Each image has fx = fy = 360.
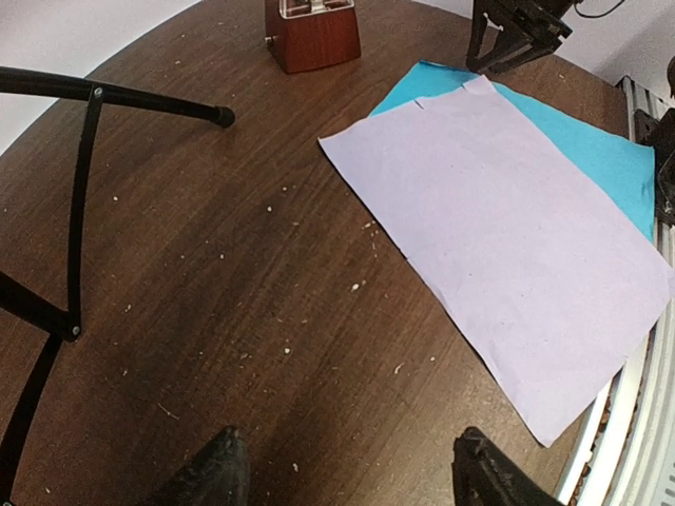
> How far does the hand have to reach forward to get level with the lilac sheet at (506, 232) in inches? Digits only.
7.1
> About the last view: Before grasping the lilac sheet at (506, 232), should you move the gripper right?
yes
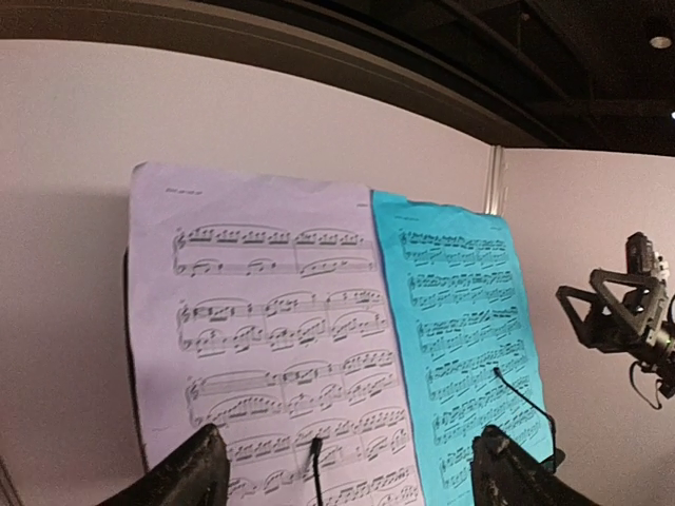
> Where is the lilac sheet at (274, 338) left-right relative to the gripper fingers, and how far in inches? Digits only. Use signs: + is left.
1.9
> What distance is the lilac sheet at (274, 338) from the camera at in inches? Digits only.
8.7
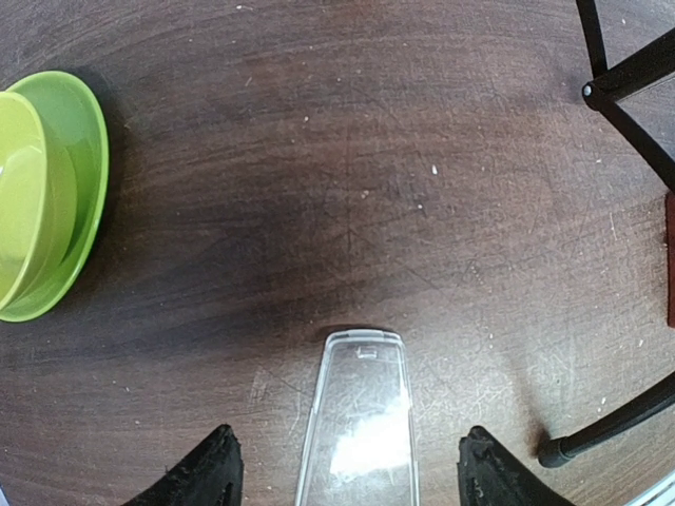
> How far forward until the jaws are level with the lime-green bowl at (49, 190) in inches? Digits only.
2.0
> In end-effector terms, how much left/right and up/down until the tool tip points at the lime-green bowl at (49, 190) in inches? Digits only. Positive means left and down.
5.0, -2.7
